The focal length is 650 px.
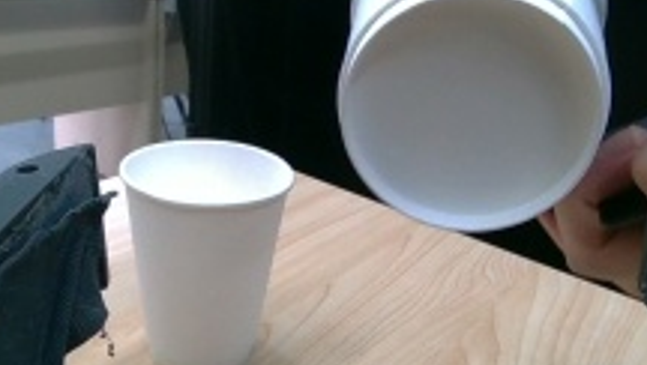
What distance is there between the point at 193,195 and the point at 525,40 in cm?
26.2

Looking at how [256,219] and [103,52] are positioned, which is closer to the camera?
[256,219]

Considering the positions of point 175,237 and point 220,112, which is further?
point 220,112

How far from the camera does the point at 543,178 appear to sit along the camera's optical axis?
0.499 ft

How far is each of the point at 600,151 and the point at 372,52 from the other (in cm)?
9.0

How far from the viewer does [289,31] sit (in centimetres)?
157.2

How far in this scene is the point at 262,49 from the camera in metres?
1.648

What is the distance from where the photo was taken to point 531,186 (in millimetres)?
154

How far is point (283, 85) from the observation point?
162.5cm

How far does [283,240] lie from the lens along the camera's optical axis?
511mm

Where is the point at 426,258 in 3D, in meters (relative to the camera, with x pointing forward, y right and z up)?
(0.508, 0.080, -0.059)

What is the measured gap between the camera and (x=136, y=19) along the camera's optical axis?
6.211ft

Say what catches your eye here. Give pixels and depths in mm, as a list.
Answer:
- tilted white cup (477, 67): 144 mm
- upright paper cup (205, 252): 312 mm

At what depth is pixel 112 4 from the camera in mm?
1810

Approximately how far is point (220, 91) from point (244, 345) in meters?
1.340

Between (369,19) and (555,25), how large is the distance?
0.042 meters

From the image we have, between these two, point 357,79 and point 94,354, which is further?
point 94,354

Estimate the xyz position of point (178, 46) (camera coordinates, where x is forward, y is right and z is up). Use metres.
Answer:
(1.980, -0.447, 0.419)
